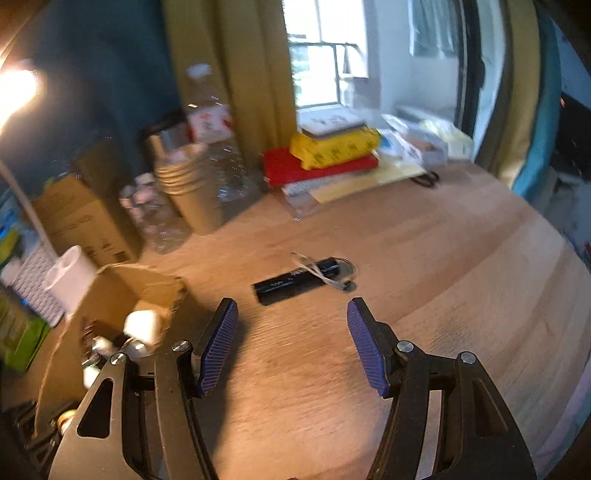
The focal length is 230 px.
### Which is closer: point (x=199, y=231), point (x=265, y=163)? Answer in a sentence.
It's point (x=199, y=231).

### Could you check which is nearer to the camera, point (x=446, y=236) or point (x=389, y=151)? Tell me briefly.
Looks like point (x=446, y=236).

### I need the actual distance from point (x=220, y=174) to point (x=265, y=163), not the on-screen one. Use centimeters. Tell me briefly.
7.6 cm or so.

